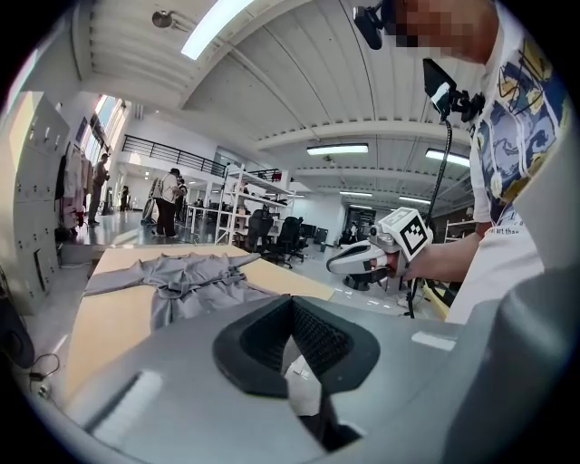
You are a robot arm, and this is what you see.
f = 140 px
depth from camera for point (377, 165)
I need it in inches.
120.3 inches.
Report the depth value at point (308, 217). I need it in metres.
5.955 metres.
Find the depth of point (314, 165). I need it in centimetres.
405.2 centimetres.
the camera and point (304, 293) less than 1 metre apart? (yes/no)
Yes.
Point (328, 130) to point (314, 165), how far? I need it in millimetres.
2039 millimetres.
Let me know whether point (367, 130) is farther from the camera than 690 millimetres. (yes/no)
Yes.
